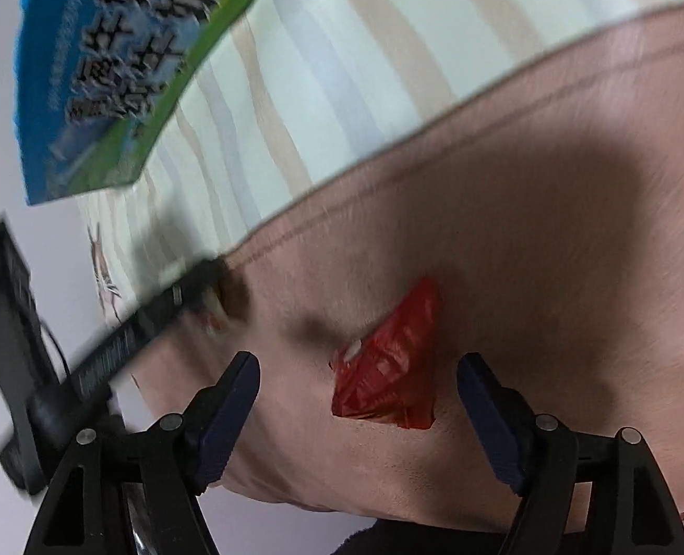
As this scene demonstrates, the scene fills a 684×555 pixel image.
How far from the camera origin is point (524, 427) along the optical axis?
6.6 cm

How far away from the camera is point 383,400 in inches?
4.19

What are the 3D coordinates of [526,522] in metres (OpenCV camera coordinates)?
(0.031, 0.044, 0.037)

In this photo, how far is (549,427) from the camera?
63mm

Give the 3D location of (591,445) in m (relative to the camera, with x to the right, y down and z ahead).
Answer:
(0.063, 0.044, 0.056)

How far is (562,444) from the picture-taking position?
2.15 inches

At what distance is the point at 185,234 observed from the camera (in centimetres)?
18.8

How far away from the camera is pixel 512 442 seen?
0.064 meters

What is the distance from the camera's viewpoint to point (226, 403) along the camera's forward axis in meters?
0.087

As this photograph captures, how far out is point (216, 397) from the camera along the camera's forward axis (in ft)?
0.283

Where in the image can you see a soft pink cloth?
[595, 189]
